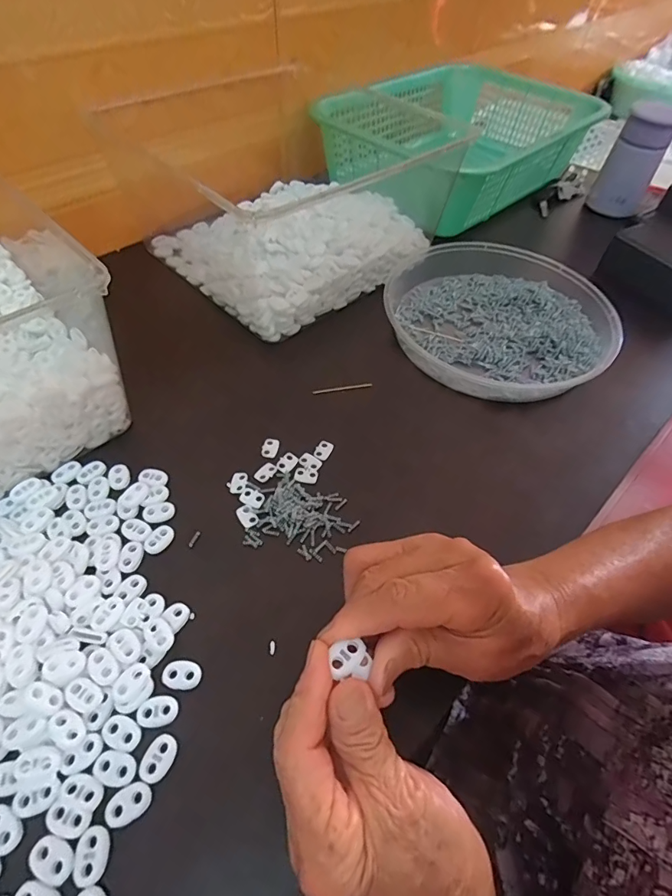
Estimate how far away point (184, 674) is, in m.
0.27
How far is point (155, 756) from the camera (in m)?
0.25
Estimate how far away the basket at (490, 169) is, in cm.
66.7
